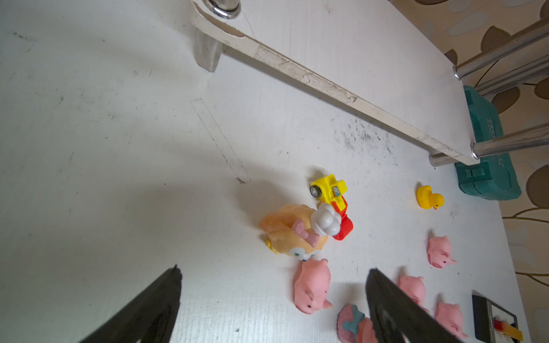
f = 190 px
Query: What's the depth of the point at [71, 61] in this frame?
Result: It's 14.5 centimetres away.
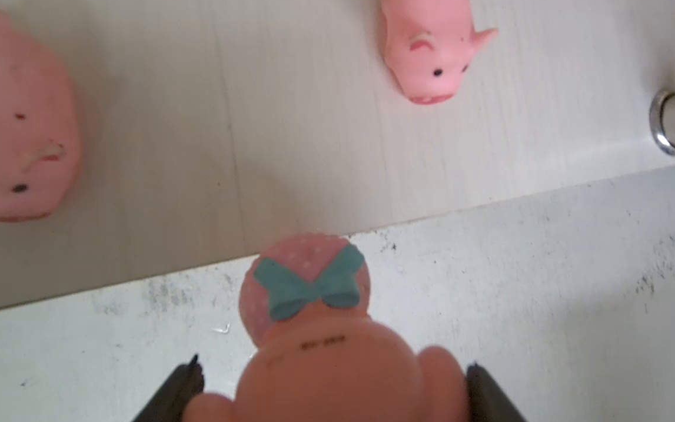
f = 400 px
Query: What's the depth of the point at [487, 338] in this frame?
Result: It's 23.8 centimetres away.
